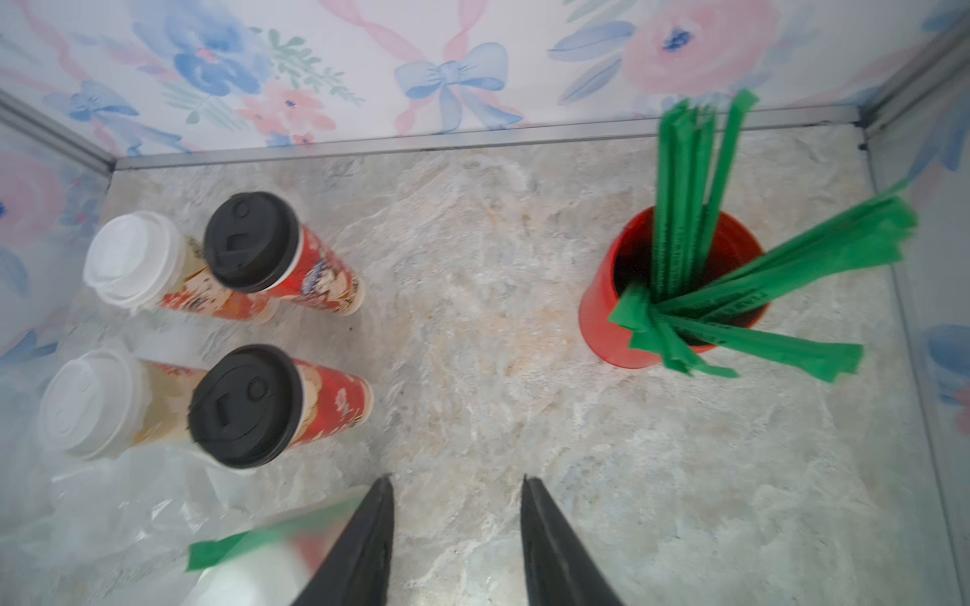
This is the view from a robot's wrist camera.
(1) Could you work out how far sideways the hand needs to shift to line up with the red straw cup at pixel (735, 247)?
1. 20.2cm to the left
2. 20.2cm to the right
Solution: 2
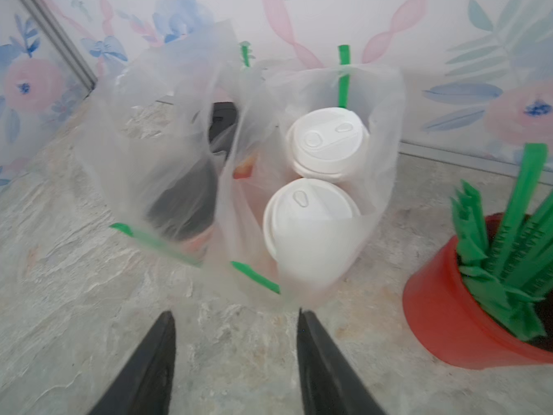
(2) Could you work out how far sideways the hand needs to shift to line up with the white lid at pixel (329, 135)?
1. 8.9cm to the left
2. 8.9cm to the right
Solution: 2
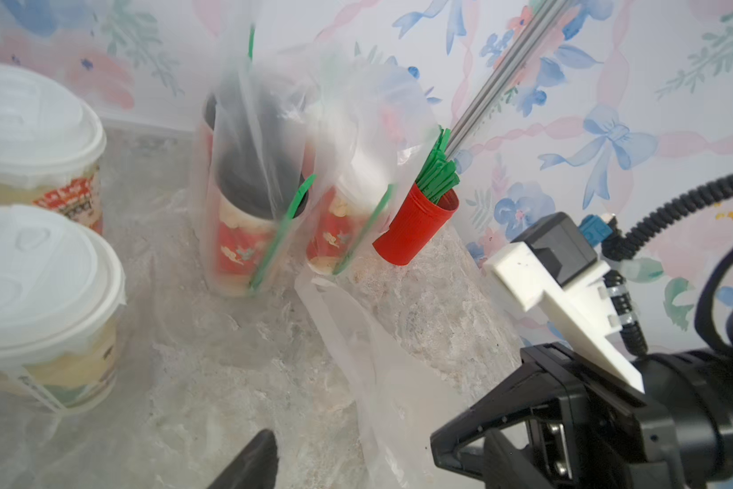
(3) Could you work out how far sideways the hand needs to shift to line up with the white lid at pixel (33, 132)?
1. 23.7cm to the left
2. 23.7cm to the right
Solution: 1
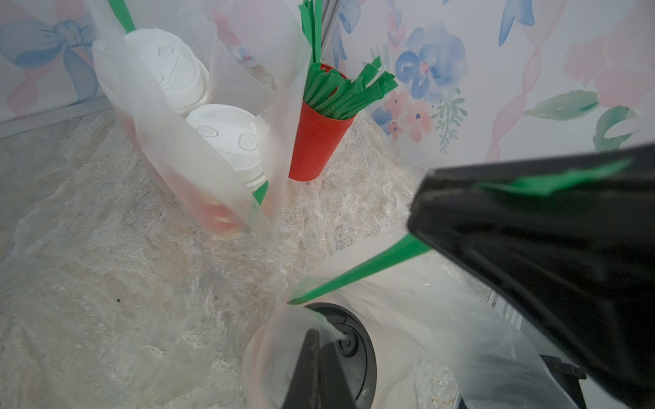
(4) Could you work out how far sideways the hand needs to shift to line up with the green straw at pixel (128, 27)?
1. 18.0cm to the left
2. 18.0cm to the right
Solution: 1
